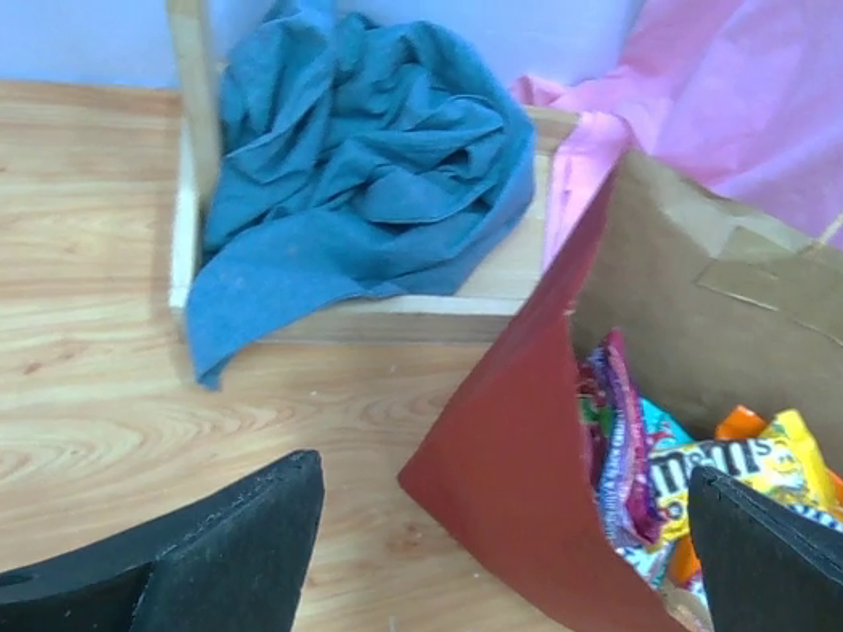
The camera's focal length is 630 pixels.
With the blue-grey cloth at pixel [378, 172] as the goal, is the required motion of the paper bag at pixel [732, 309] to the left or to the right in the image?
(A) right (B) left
B
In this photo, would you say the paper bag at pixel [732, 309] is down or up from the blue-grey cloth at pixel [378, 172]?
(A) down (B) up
A
